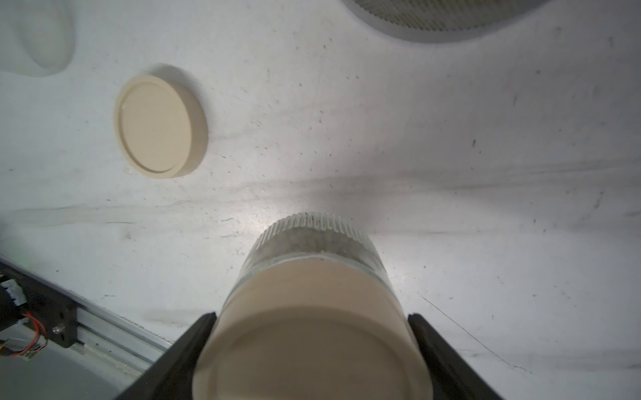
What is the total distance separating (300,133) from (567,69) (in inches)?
6.70

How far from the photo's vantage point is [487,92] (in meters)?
0.145

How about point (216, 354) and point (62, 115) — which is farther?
point (62, 115)

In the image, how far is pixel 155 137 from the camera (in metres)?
0.191

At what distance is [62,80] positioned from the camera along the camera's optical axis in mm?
223

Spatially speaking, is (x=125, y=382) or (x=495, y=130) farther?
(x=125, y=382)

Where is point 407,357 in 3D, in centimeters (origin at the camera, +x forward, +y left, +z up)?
(6.2, -2.7, -4.1)

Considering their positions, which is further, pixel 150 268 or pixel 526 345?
pixel 150 268

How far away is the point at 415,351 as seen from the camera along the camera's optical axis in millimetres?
63

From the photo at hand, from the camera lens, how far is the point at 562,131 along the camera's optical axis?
0.141 m

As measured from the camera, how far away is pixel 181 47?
0.613 ft

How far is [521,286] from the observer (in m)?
0.164

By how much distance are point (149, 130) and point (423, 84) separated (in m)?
0.219

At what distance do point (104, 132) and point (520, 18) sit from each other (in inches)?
13.62

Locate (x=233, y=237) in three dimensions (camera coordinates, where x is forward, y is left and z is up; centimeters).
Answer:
(21.3, 7.3, -3.3)

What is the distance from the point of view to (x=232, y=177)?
0.657 ft

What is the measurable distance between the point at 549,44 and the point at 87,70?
365mm

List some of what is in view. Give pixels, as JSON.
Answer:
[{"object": "capped jar", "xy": [312, 245]}, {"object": "beige lid", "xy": [312, 349]}]
